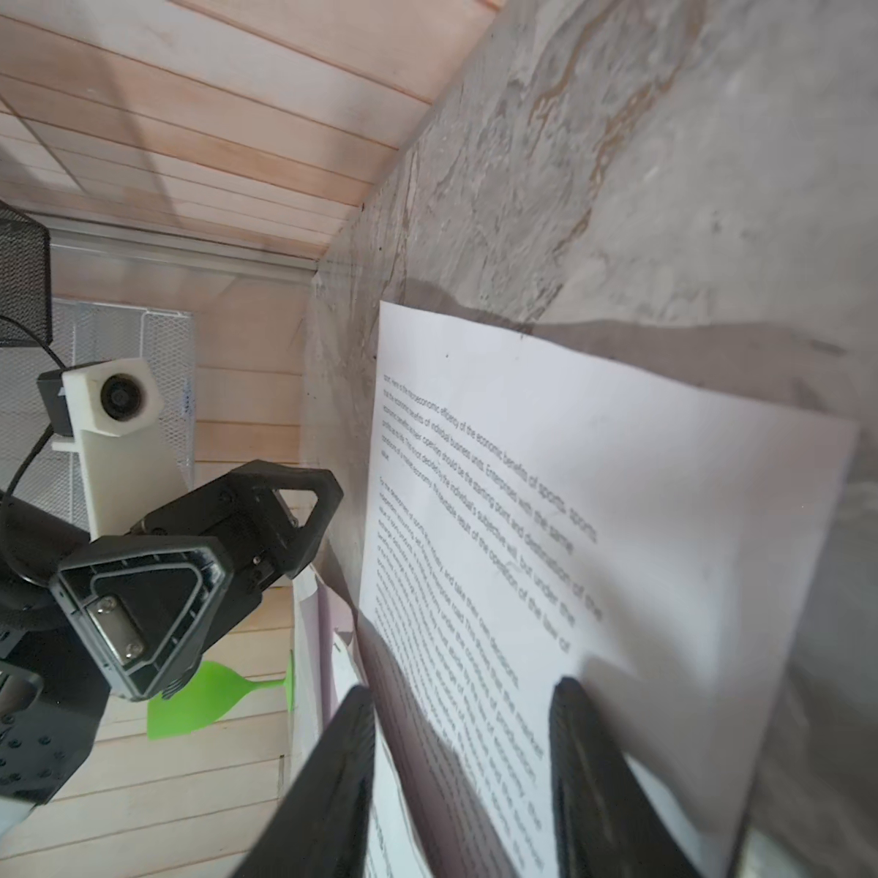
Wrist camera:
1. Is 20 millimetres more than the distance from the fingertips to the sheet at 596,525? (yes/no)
No
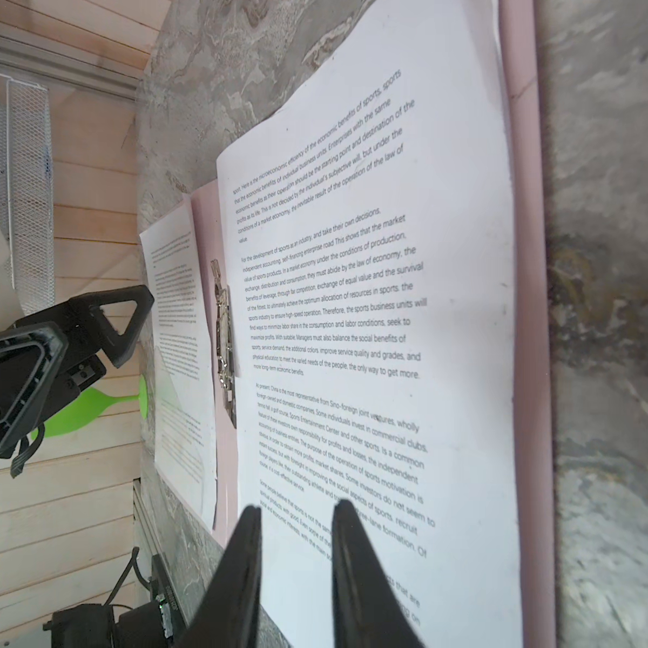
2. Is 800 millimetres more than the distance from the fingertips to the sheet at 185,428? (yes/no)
Yes
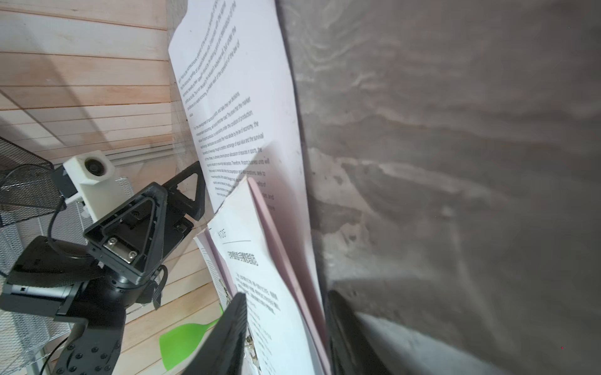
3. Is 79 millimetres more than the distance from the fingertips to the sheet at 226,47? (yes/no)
No
